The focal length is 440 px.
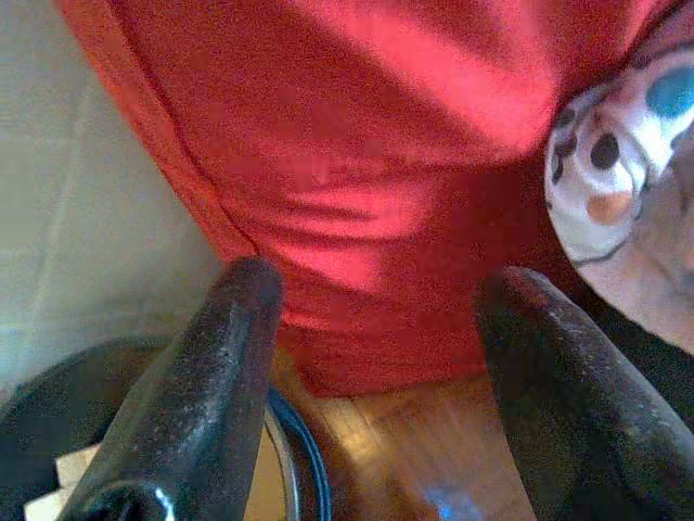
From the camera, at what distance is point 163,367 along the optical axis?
0.205ft

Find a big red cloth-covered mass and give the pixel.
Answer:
(357,142)

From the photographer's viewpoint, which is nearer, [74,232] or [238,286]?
[238,286]

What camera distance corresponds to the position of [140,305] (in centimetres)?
46.2

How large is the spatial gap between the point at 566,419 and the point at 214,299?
0.196 ft

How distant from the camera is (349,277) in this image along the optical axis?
0.294 m

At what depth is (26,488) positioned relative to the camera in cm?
42.5

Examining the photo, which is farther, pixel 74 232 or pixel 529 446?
pixel 74 232

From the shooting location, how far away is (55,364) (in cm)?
46.3

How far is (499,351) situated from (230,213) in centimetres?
19.6

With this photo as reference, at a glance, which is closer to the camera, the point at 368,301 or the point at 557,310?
the point at 557,310

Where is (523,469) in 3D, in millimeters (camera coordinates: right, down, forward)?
(32, 39, 80)

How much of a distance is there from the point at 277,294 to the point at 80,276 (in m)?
0.372

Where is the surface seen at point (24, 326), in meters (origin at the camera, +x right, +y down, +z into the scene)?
(-0.298, 0.062, 0.405)

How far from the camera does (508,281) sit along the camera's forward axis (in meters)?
0.091

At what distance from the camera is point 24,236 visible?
33.2cm

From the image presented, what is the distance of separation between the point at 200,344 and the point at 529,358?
5.5cm

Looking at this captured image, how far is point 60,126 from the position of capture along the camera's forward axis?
278mm
